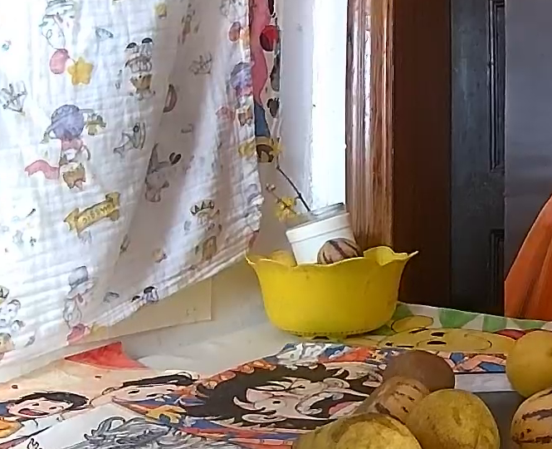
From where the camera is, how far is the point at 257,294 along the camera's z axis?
2.869 feet

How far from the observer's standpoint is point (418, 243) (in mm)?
961

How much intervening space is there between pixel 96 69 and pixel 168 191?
18.0 centimetres

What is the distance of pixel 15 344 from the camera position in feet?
1.81

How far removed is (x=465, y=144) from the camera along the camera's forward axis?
1.05 m

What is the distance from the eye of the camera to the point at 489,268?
102.2 centimetres

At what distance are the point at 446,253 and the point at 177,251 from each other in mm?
521

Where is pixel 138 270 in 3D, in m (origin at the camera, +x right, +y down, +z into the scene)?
(-0.156, 0.046, 0.690)

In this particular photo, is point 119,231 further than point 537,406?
Yes

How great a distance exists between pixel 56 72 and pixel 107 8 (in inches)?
3.79

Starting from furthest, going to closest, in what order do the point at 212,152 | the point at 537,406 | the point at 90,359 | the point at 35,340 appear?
the point at 212,152, the point at 90,359, the point at 35,340, the point at 537,406

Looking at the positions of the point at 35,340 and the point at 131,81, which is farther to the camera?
the point at 131,81

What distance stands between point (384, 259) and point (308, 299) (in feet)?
0.57

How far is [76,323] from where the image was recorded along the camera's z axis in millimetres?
614

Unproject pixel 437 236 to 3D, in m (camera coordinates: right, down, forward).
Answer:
(0.267, 0.018, 1.014)

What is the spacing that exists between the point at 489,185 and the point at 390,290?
38.4 cm

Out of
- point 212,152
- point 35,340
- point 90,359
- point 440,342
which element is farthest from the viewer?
point 212,152

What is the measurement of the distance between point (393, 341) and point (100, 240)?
364mm

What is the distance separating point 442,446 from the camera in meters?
0.29

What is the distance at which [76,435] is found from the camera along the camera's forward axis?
433 mm

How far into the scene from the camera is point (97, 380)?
615 millimetres

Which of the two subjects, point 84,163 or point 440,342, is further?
point 440,342

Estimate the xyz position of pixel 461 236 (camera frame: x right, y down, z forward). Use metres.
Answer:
(0.321, 0.017, 1.050)
